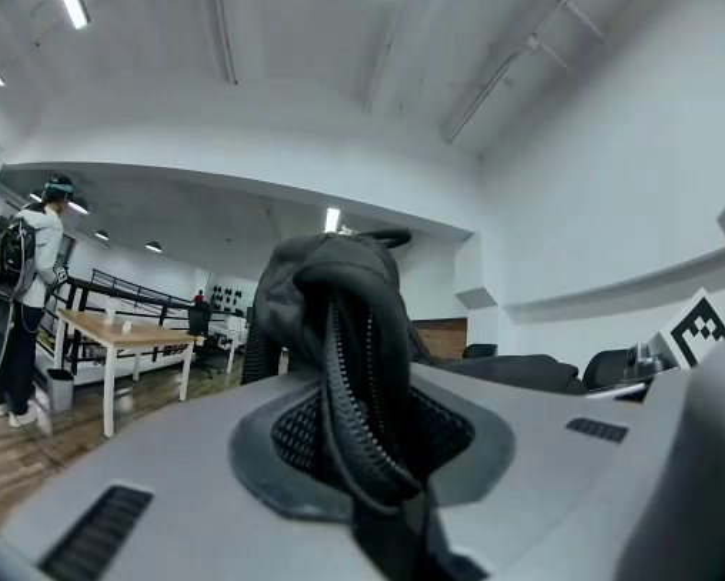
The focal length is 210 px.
(1) Say the depth of pixel (483, 340).
Solution: 5.5 feet.
(2) Tell me if pixel (447, 207) is beyond 3.2 feet from the camera. Yes or no?
Solution: Yes.
(3) the depth at pixel (217, 142)?
Solution: 4.4 feet.
(4) Which of pixel (507, 327) or pixel (444, 330) is the shorter distance from the camera?
Solution: Pixel (507, 327).
